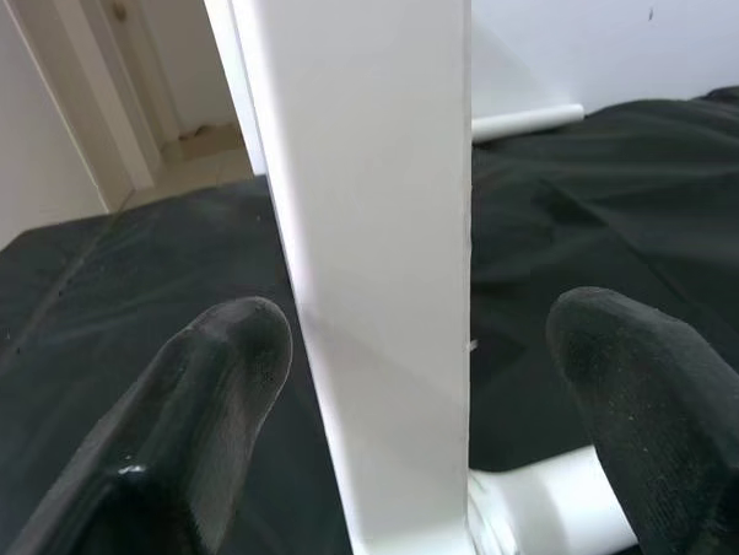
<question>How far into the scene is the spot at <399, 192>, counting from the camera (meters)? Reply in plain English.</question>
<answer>The estimated depth of the spot at <399, 192> from the camera is 0.094 meters.</answer>
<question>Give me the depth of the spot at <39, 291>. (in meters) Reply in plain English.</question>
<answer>The z-distance from the camera to the spot at <39, 291> is 0.499 meters.</answer>
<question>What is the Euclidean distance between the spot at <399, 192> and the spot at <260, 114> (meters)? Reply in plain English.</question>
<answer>The segment joining the spot at <399, 192> and the spot at <260, 114> has a length of 0.028 meters.</answer>
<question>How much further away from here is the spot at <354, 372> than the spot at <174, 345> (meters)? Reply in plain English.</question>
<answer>The additional distance from the camera to the spot at <354, 372>, beyond the spot at <174, 345>, is 0.036 meters.</answer>
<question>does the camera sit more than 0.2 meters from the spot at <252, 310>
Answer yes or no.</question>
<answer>No</answer>
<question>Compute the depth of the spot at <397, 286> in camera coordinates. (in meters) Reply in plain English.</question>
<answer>From the viewpoint of this photo, the spot at <397, 286> is 0.102 meters away.</answer>
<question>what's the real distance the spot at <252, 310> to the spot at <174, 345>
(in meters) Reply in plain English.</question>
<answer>The Euclidean distance from the spot at <252, 310> to the spot at <174, 345> measures 0.022 meters.</answer>
